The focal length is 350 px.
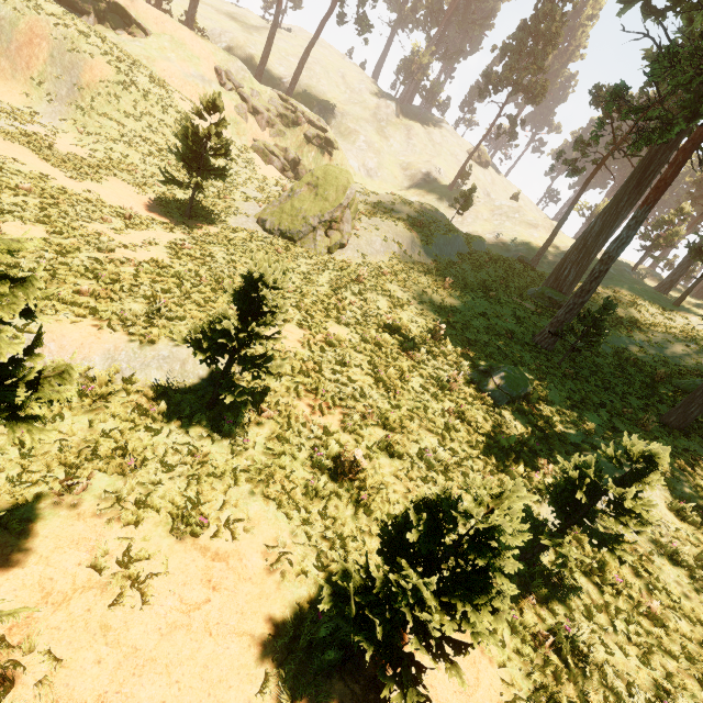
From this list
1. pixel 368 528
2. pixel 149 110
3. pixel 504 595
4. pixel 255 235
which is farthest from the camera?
pixel 149 110

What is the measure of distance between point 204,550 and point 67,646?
1736mm

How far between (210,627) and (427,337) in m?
11.5

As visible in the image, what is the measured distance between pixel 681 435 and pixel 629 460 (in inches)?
390

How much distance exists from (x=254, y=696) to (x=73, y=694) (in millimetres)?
1931

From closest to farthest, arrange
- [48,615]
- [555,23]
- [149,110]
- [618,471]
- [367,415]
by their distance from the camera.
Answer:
[48,615] < [367,415] < [618,471] < [149,110] < [555,23]

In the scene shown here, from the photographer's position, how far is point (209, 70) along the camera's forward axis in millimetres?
35562

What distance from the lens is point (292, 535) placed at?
6.05 meters

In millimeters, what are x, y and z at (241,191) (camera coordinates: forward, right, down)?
(24500, -7695, -11140)

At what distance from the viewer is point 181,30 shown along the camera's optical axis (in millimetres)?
34625

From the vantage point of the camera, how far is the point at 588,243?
23688mm

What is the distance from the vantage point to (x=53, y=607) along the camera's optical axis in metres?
4.28

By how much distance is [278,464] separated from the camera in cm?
712

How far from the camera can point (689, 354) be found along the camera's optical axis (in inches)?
876

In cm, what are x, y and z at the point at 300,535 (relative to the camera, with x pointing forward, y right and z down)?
(619, -90, 324)

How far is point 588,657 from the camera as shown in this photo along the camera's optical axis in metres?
5.98

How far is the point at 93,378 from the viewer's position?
7273mm

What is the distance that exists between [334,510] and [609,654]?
5368 millimetres

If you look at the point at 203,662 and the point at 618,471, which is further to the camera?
the point at 618,471

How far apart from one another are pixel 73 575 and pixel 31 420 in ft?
8.81

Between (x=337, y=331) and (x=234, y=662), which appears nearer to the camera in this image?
(x=234, y=662)

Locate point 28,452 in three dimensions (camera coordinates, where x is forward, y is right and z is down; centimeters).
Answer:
(574, -528, 164)

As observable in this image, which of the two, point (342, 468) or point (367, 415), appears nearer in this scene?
point (342, 468)
